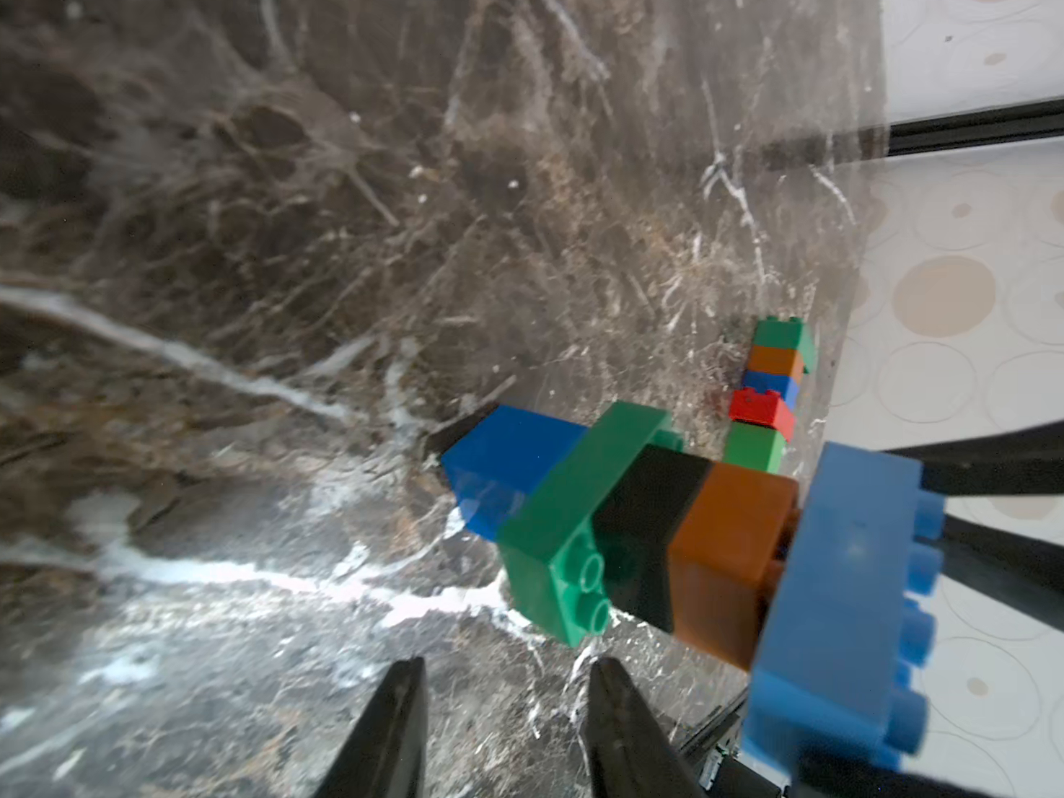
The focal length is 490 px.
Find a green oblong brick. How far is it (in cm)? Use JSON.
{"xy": [545, 541], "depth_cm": 12.0}
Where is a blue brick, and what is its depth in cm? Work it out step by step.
Pixel: (507, 454)
Endpoints: (459, 508), (539, 414)
Size in the image = √((539 - 459)² + (508 - 414)²) = 123 px
Physical size ≈ 4.1 cm
Depth = focal length · physical size / size in the image = 490 · 4.1 / 123 = 16.3 cm
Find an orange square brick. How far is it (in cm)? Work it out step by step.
Pixel: (733, 529)
Endpoints: (696, 647), (751, 470)
Size in the image = √((751 - 696)² + (647 - 470)²) = 185 px
Physical size ≈ 4.2 cm
Depth = focal length · physical size / size in the image = 490 · 4.2 / 185 = 11.1 cm
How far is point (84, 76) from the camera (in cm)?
8.4
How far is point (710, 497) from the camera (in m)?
0.12
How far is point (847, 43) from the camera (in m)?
0.44
